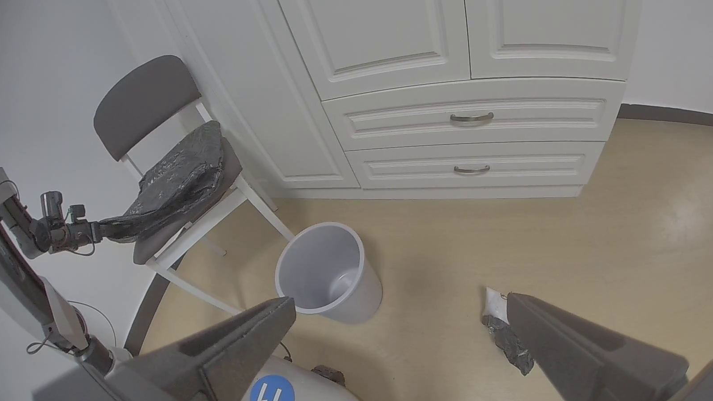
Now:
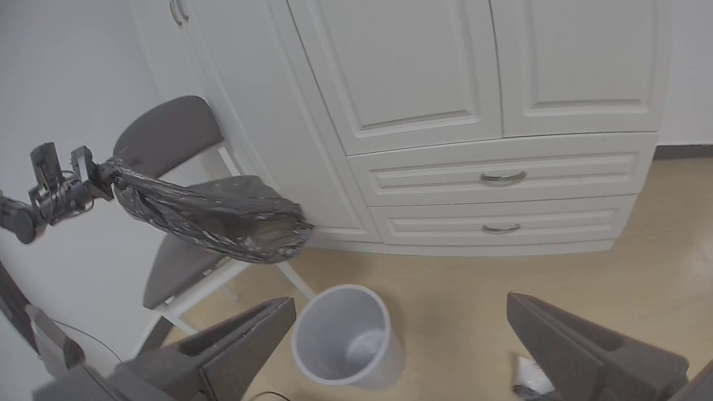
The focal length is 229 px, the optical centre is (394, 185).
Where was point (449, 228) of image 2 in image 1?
[422, 170]
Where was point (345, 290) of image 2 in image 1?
[323, 228]
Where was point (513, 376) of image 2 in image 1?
[482, 308]
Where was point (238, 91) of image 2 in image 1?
[213, 44]
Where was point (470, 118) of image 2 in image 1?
[438, 60]
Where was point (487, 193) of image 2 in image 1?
[457, 134]
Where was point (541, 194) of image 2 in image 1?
[508, 137]
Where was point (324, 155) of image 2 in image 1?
[300, 101]
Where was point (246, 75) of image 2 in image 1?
[220, 28]
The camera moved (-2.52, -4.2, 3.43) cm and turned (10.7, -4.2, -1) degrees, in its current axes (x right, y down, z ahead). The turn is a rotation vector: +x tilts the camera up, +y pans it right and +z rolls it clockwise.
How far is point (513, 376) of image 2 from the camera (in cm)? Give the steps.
Same point in image 1: (482, 308)
Lens distortion: too large to triangulate
Depth by eye ~ 42.8 cm
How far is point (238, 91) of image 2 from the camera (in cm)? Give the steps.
Same point in image 1: (213, 44)
Lens distortion: too large to triangulate
Depth by eye ~ 56.9 cm
